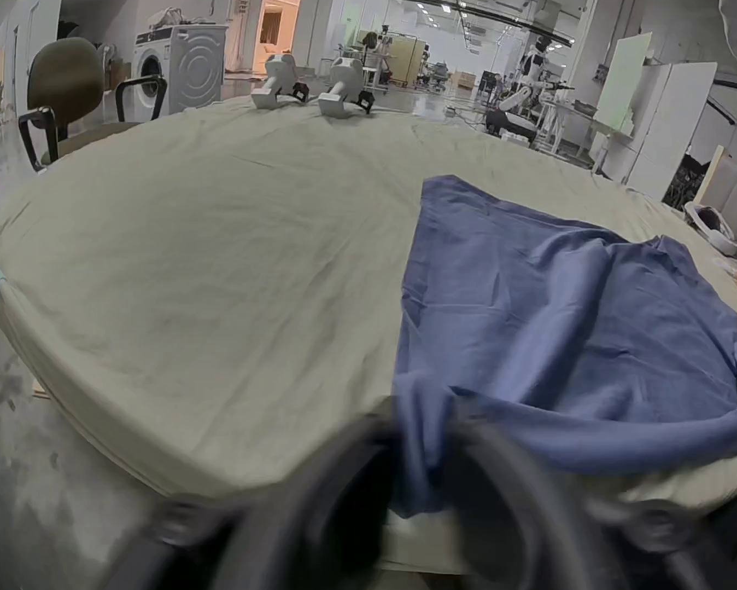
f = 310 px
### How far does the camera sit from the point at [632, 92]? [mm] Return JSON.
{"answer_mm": 2230}

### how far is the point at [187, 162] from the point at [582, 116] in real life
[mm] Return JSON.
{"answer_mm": 4380}

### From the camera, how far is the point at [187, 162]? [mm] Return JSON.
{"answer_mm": 420}

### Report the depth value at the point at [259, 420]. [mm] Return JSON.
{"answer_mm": 164}

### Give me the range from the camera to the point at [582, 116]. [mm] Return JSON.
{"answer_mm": 2869}

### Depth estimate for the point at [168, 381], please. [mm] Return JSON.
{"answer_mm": 168}

